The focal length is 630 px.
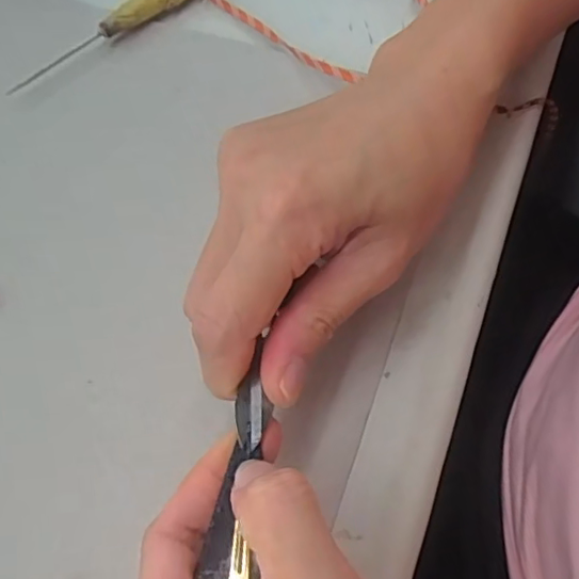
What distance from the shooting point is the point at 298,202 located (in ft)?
0.622

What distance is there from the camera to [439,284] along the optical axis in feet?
0.865

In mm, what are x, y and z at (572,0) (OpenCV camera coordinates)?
(127, -130, 277)

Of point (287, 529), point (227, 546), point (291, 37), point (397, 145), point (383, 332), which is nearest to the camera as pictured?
point (287, 529)

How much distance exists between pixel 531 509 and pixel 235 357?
0.715ft

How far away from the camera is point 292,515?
0.522ft

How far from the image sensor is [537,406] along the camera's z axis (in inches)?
13.60

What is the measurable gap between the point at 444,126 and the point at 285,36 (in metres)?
0.146

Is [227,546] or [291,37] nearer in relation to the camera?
[227,546]

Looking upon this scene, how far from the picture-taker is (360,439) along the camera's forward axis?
0.791ft

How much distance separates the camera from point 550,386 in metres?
0.347

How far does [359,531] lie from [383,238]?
10.6 centimetres

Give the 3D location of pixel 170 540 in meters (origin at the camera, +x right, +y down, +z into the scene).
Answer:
(-0.034, 0.072, 0.184)

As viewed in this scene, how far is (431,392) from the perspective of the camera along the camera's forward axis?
0.252 meters

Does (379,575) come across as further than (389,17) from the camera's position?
No

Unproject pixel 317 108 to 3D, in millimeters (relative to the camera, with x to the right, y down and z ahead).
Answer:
(10, -66, 230)

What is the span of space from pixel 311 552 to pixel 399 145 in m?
0.129

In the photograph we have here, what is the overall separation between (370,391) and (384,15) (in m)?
0.206

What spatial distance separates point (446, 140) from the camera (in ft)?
0.702

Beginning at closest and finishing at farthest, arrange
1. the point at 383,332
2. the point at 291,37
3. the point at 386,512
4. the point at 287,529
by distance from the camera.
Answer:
the point at 287,529
the point at 386,512
the point at 383,332
the point at 291,37

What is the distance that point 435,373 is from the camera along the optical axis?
0.839 feet

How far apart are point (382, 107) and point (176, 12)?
0.552 feet

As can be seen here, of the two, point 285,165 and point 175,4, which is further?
point 175,4
